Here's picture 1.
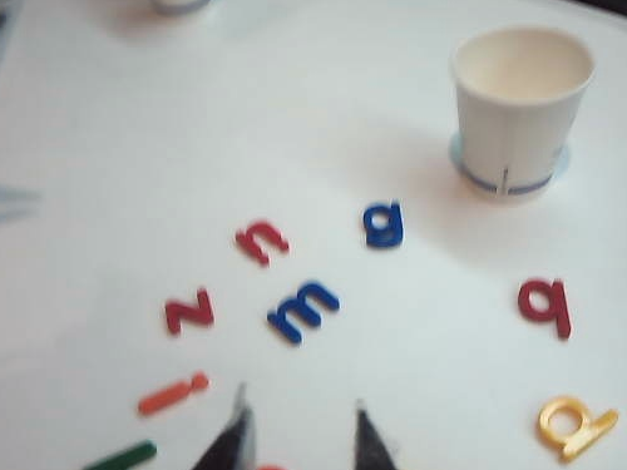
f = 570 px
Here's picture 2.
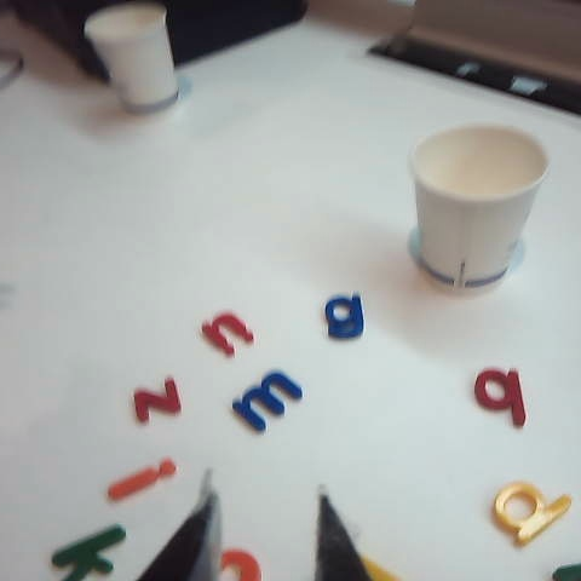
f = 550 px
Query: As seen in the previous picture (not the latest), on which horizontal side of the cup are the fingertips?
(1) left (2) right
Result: 1
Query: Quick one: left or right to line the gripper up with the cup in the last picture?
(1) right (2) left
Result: 1
